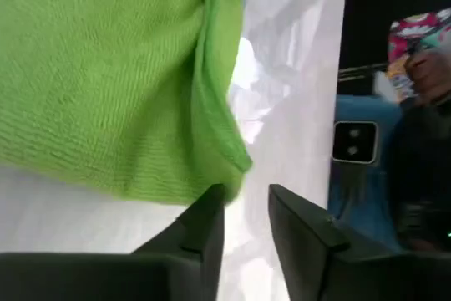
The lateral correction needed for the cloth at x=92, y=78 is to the left.
